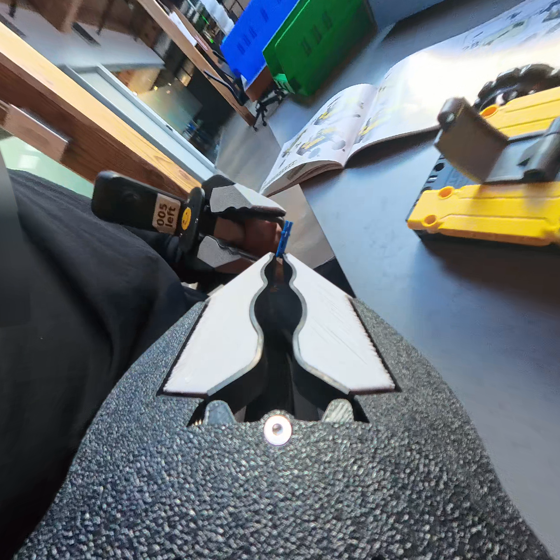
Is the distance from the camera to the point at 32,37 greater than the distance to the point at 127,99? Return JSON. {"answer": false}
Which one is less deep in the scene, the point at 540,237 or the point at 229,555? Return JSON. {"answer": "point at 229,555"}
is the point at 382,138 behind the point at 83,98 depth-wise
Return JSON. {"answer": false}
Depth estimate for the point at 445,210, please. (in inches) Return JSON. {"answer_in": 5}
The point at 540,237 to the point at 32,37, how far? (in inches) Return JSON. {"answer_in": 204}
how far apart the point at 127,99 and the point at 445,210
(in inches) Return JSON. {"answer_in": 220}
